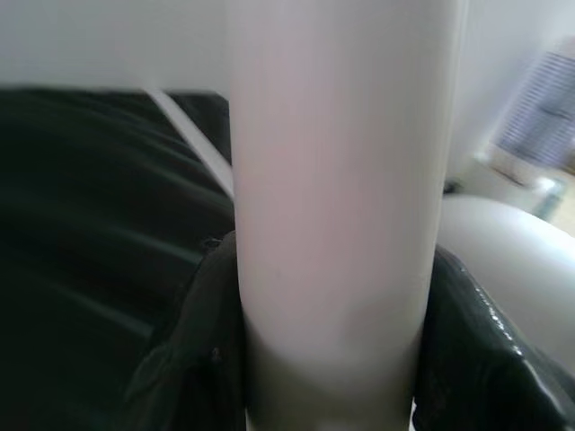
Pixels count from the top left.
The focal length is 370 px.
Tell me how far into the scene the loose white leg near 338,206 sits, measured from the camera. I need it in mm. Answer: about 55 mm
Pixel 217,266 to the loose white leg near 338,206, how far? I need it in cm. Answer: about 3 cm
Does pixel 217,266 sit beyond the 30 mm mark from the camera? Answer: yes
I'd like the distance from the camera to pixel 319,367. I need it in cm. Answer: about 6 cm
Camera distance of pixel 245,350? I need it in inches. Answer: about 3 in
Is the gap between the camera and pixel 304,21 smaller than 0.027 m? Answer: no
